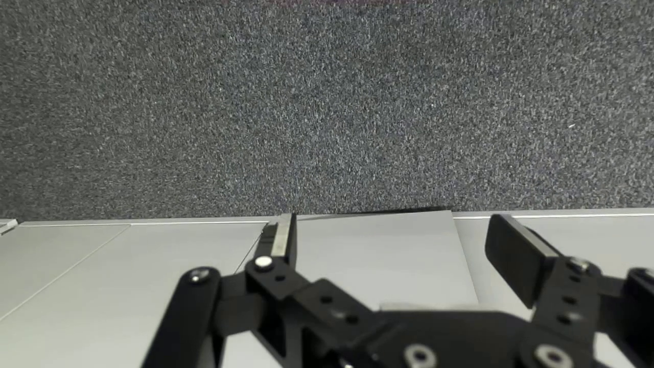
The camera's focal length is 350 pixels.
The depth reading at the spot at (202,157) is 1.4 m.
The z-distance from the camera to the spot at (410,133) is 1.2 m.
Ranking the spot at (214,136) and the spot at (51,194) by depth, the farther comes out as the spot at (51,194).
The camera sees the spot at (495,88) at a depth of 1.1 m.
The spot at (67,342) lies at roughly 0.9 m from the camera.
